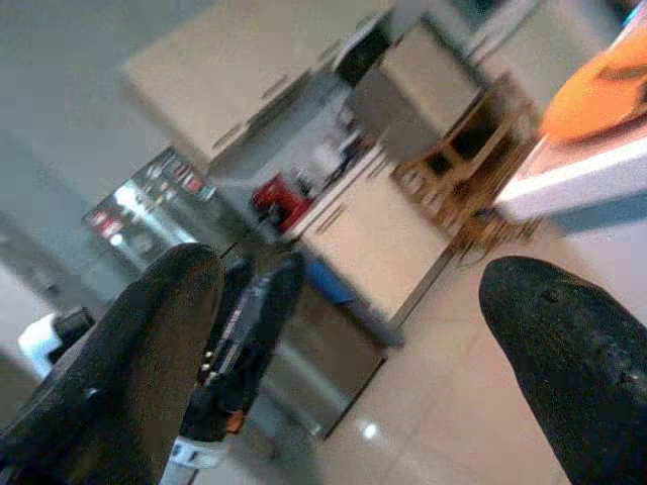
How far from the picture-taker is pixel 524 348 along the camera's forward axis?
8.4cm

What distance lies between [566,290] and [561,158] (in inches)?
14.94

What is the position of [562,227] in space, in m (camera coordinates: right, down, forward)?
(0.253, -0.011, 0.432)

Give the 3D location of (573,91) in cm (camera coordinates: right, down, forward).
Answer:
(30.0, -17.6, 48.9)

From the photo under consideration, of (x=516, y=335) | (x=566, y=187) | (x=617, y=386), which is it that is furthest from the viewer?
(x=566, y=187)

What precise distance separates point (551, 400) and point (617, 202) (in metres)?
0.373

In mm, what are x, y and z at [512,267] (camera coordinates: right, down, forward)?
(43, 7, 93)

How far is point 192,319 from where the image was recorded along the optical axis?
0.083 meters

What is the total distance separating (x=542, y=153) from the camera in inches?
17.32

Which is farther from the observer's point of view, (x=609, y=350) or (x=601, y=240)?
(x=601, y=240)

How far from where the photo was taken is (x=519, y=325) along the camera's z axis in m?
0.085

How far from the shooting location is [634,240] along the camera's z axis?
387 millimetres

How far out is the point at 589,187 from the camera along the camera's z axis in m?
0.350

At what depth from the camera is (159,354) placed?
6.7 cm

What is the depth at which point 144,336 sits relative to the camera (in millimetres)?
64

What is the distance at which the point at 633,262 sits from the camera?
405 mm

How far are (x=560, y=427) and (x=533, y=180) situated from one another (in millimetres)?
382

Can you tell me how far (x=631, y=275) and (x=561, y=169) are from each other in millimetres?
149

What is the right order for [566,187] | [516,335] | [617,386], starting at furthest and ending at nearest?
[566,187] → [516,335] → [617,386]

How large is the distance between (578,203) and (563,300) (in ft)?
1.155

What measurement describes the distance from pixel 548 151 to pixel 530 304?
41.6cm

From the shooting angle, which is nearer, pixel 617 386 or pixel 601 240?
pixel 617 386
